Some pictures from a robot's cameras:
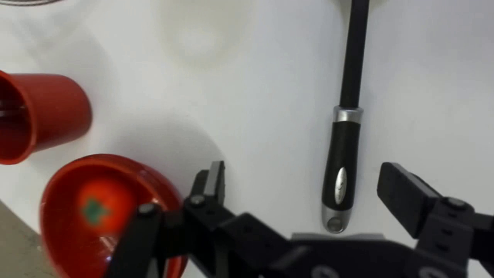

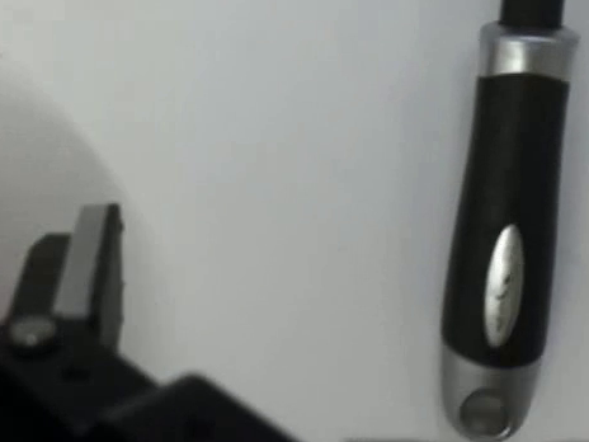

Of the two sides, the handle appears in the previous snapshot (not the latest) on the right.
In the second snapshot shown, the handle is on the right.
